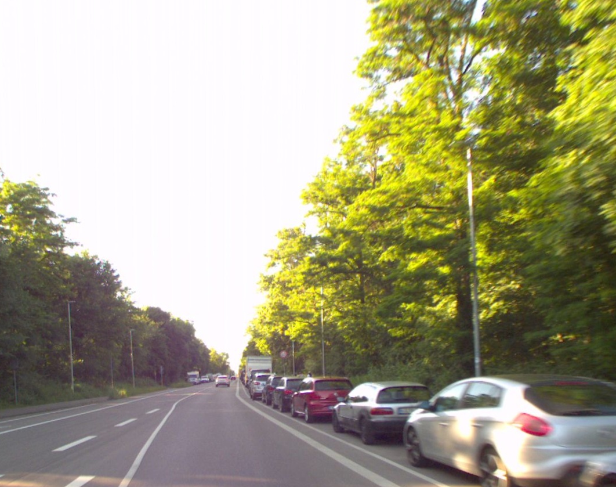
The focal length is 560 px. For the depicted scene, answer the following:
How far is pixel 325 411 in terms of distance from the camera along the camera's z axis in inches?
667

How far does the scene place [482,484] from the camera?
23.3 ft

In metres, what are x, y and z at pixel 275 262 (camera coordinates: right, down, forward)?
(-4.70, 2.52, 77.38)

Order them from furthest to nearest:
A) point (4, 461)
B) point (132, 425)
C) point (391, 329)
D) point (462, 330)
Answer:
point (391, 329) → point (462, 330) → point (132, 425) → point (4, 461)

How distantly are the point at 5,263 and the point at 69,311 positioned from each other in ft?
80.7

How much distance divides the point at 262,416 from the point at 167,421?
11.6 ft

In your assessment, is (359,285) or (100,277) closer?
(359,285)

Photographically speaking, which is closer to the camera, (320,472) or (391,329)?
(320,472)

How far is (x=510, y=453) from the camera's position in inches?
255

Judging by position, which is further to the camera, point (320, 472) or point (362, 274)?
point (362, 274)

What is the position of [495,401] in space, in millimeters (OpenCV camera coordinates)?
(2265, 1948, 7302)

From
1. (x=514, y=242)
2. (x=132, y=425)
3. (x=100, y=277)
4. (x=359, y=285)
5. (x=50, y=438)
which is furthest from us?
(x=100, y=277)

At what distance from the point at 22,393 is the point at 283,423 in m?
25.7

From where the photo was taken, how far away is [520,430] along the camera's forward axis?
21.3ft

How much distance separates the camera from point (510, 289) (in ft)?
73.9

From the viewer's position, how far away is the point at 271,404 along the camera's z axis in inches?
1085

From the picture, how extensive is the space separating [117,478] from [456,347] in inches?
677

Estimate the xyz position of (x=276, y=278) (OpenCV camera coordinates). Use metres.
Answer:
(-4.39, 4.41, 74.07)

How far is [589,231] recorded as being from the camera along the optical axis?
1444cm

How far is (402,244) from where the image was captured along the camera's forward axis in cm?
2110

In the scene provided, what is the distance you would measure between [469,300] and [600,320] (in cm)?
583

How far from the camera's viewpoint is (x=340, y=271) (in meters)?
37.1

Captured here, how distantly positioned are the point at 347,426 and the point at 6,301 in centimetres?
2298
